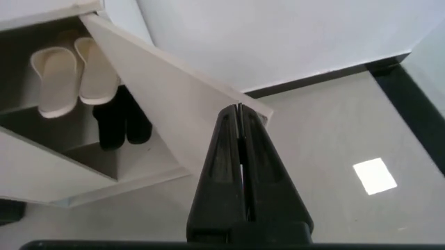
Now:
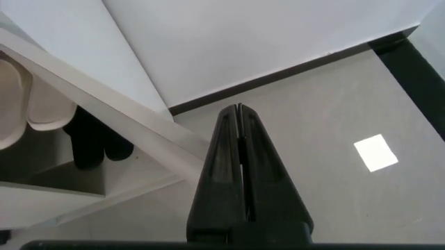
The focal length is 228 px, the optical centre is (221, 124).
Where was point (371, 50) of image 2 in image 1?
[367, 71]
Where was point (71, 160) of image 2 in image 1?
[96, 141]
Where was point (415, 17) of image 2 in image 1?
[409, 44]
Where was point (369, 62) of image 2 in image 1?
[366, 83]
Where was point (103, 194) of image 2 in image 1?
[116, 178]
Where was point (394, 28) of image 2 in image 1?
[388, 53]
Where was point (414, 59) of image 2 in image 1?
[406, 82]
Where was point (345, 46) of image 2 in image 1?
[344, 66]
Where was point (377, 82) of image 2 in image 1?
[372, 101]
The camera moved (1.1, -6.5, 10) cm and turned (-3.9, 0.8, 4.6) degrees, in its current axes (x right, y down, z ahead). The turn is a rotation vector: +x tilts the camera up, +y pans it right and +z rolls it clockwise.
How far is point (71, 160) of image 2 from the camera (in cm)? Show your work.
Same point in image 1: (96, 141)
Lens distortion: small
Without the rotation = (96, 141) rotated by (3.9, -0.8, -4.6) degrees = (94, 136)
Disparity in y = 136 - 160 = -24 px
Pixels from centre = 136 - 124 = 12 px
Depth = (focal length · move down - pixels from centre · move ahead) / disparity = (228 · (-6.5) - 12 · 10) / (-24) = (-1482 - 120) / (-24) = -1602 / (-24) = 66.8 cm
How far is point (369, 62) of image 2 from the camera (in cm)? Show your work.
Same point in image 1: (366, 83)
Lens distortion: small
Without the rotation = (366, 83) rotated by (3.9, -0.8, -4.6) degrees = (360, 56)
Disparity in x = 360 - 369 = -9 px, too small to triangulate
Depth by eye ≈ 108.7 cm
